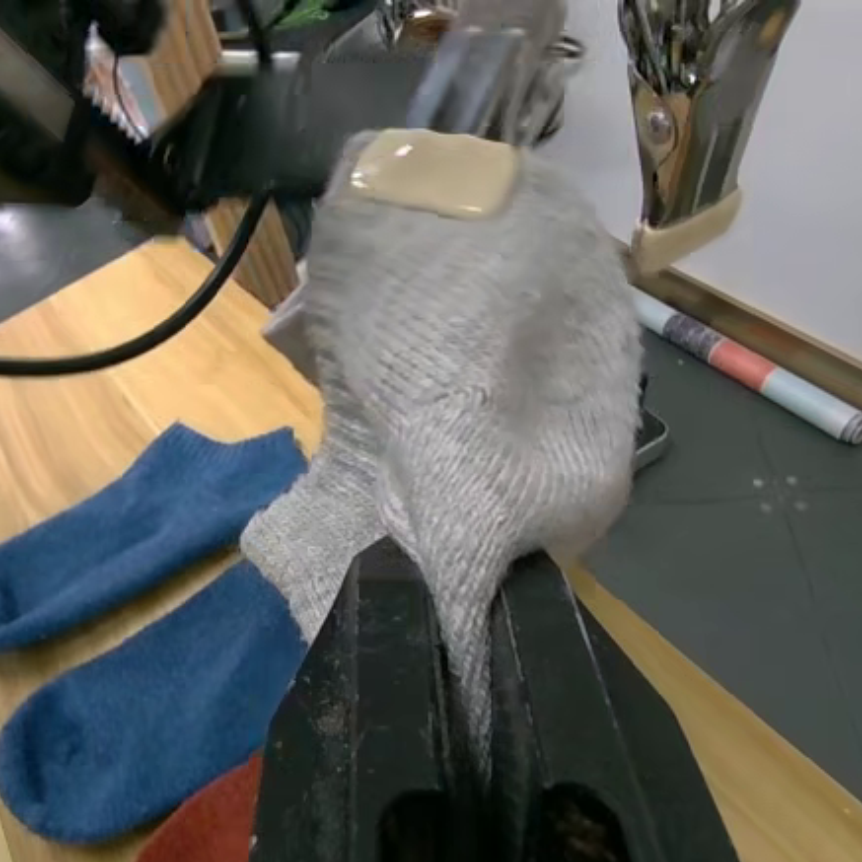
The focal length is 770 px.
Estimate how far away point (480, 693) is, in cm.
7.0
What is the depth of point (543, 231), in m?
0.101
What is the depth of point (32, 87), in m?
0.137
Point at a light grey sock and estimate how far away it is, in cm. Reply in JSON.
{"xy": [478, 354], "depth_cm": 8.9}
